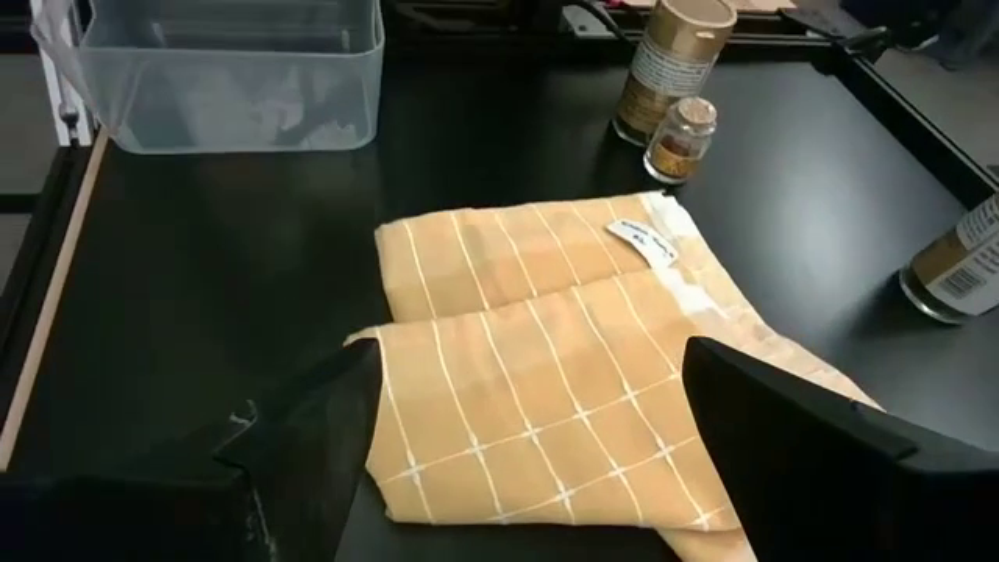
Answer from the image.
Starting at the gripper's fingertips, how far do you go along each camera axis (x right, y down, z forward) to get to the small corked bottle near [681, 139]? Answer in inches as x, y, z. (5.1, -4.8, 10.9)
